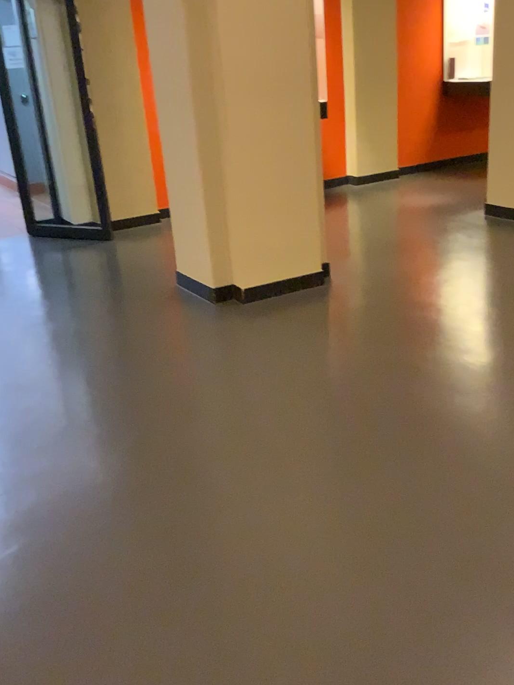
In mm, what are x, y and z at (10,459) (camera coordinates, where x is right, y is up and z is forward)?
(-931, -441, 2952)

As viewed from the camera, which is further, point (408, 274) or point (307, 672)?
point (408, 274)

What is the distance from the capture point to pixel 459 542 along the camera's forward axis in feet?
7.30

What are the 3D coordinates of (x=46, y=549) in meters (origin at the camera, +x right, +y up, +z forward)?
(-0.64, -0.63, 2.38)

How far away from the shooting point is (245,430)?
3.01 m

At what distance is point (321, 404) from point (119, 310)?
1.80 meters

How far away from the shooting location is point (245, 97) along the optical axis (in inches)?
165

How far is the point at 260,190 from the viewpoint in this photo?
14.3 feet

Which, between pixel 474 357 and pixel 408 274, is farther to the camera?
pixel 408 274

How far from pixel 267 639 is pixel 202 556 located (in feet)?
1.36

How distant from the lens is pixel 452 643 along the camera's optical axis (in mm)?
1855

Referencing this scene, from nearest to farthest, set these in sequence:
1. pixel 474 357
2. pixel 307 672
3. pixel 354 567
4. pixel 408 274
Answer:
pixel 307 672 → pixel 354 567 → pixel 474 357 → pixel 408 274

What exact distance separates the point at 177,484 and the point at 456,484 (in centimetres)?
95

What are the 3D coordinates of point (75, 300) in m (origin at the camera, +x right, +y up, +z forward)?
(-1.11, 0.26, 4.79)

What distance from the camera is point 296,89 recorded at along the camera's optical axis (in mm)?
4337

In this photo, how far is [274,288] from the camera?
4.66m

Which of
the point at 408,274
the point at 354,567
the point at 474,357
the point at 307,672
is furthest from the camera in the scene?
the point at 408,274

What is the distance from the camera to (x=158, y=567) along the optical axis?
225 centimetres

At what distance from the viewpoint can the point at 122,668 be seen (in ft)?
6.19

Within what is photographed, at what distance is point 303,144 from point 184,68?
0.79 metres

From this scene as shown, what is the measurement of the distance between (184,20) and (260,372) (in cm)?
193

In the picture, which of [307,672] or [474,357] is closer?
[307,672]

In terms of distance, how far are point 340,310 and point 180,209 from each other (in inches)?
45.7
